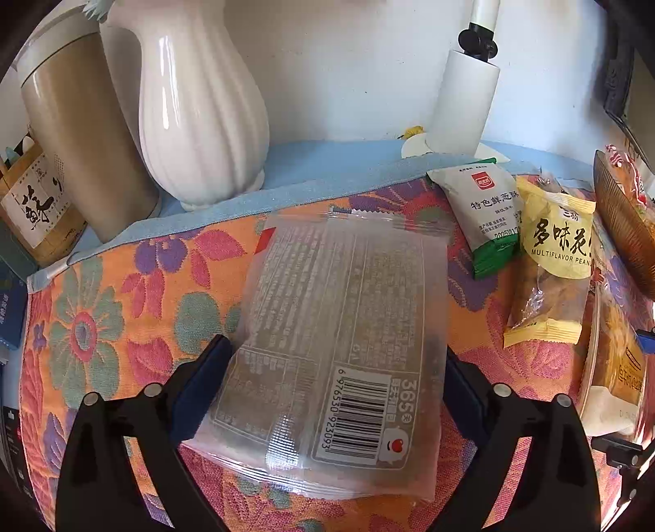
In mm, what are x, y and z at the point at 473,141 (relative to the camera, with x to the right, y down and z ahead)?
(127, -111, 173)

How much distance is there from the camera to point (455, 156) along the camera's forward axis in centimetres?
16.2

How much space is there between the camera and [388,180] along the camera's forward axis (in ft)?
0.52

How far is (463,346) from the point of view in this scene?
0.356 ft

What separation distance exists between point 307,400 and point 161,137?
0.15 meters

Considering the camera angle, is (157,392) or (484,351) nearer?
(157,392)

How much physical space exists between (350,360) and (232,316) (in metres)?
0.06

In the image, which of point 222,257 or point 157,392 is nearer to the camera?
point 157,392

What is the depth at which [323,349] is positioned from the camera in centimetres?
9.2

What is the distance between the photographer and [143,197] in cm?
15.4

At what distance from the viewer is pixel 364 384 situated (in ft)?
0.27

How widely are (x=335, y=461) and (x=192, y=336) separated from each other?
87 mm

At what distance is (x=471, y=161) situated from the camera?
16.2cm

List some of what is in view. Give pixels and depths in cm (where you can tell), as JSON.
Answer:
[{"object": "grey-green pastry packet", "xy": [483, 213], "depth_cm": 12.0}, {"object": "beige flask", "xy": [82, 135]}, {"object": "labelled box", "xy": [37, 205]}, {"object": "yellow peanut packet", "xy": [553, 262]}, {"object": "white bottle", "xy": [463, 107], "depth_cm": 14.8}, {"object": "barcode", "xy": [356, 417], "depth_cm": 7.5}]

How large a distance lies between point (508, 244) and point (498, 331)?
4.8cm

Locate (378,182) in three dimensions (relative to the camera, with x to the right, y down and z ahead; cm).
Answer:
(3.4, -5.7, 15.8)

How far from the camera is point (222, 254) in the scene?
0.13 metres

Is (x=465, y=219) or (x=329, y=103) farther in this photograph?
(x=329, y=103)
